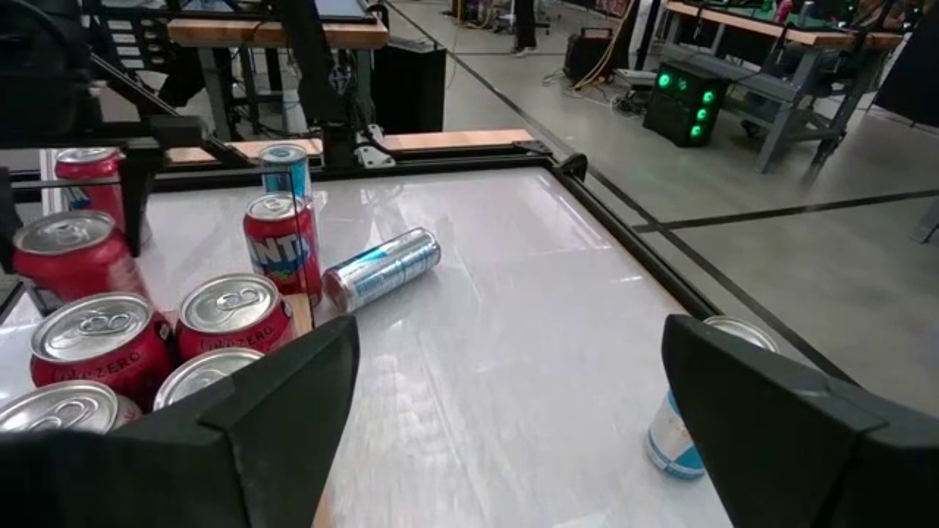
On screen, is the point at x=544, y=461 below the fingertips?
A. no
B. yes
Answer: B
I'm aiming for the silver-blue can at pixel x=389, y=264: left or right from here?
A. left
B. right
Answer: A
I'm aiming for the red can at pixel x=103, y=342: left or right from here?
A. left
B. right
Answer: A
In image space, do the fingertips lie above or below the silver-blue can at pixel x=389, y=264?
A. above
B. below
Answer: B
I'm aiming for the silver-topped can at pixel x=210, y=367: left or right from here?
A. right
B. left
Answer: B
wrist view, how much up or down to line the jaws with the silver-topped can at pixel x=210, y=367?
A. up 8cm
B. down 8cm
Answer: B
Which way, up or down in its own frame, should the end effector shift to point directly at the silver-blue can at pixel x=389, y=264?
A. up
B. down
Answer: B
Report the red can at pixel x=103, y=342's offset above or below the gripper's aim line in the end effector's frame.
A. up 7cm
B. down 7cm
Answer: B
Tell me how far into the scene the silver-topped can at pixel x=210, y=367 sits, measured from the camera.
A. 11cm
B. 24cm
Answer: B
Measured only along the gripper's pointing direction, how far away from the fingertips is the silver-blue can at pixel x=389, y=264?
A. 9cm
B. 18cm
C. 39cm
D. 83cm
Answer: C
